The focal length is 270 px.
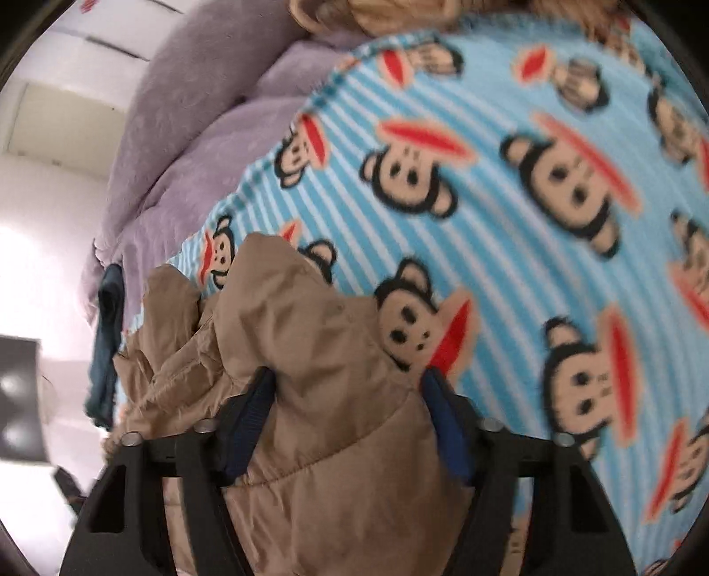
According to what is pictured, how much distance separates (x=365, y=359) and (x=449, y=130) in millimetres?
149

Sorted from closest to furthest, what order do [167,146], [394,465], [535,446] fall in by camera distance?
[535,446] → [394,465] → [167,146]

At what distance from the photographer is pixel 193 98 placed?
295 millimetres

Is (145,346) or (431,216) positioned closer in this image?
(431,216)

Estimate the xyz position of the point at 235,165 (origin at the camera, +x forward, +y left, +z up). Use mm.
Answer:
(291, 140, 171)

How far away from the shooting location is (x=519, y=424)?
4.41 inches

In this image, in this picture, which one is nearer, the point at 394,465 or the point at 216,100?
the point at 394,465

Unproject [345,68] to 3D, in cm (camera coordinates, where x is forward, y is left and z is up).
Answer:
(17.8, 0.1, 21.1)

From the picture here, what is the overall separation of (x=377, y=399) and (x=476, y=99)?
192 millimetres

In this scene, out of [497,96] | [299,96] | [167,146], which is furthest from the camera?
[167,146]

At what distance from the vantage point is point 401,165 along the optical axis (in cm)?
16.5

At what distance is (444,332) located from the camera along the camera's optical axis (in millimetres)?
147

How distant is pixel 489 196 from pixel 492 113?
6.2 centimetres

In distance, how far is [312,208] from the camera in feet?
0.700

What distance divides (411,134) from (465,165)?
47 millimetres

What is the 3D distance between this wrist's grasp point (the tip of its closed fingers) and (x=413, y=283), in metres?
0.069

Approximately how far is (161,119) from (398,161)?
1.488 feet

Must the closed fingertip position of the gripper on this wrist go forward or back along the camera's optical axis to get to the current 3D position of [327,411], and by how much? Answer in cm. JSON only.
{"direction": "back", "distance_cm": 2.1}

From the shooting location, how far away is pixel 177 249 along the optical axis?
335mm

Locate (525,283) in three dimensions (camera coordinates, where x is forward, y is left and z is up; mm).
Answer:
(120, -93, 10)

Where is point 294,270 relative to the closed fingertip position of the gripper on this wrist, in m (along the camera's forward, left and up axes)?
(0.005, 0.028, 0.052)

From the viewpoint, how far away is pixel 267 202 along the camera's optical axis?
24.2 cm

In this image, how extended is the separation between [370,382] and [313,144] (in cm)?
21.3

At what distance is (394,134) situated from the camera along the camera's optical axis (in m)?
0.166

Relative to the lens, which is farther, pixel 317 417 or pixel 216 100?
pixel 216 100

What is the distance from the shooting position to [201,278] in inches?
11.09

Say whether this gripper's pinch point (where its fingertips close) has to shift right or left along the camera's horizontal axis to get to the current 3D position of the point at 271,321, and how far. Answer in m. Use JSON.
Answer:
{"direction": "left", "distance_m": 0.036}
